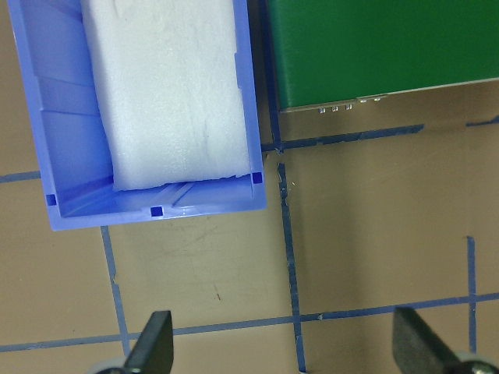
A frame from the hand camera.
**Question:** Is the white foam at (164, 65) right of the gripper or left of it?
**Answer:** left

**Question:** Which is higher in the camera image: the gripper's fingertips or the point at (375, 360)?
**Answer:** the gripper's fingertips

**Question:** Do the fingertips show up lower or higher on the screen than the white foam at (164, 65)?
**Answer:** lower

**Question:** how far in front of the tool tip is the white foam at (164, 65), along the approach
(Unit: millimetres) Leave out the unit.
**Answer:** 254

